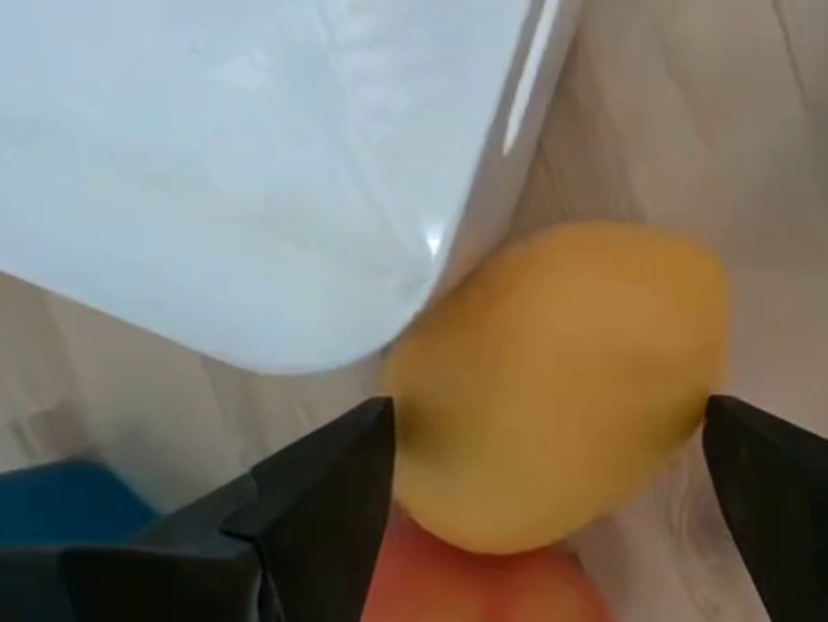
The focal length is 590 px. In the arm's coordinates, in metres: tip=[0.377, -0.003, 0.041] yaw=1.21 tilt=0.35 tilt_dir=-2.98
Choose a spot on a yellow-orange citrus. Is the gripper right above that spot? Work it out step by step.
Yellow-orange citrus: pixel (557, 385)
Where the gripper would land: (550, 427)
Offset right in the image: about 0.001 m
Offset up in the image: about 0.009 m
Image right, in the arm's axes = (cos(yaw), sin(yaw)) = (cos(1.21), sin(1.21)) = (0.353, 0.936)
Image up, in the arm's axes = (-sin(yaw), cos(yaw)) = (-0.936, 0.353)
Move = offset right * image right + offset up * image up = 0.001 * (0.353, 0.936) + 0.009 * (-0.936, 0.353) = (-0.008, 0.004) m
New position = tip + move = (0.377, -0.003) + (-0.008, 0.004) = (0.369, 0.001) m
Distance to move = sqrt((-0.008)^2 + 0.004^2) = 0.009 m
Lined up (within 0.02 m)? 0.009 < 0.02, so yes
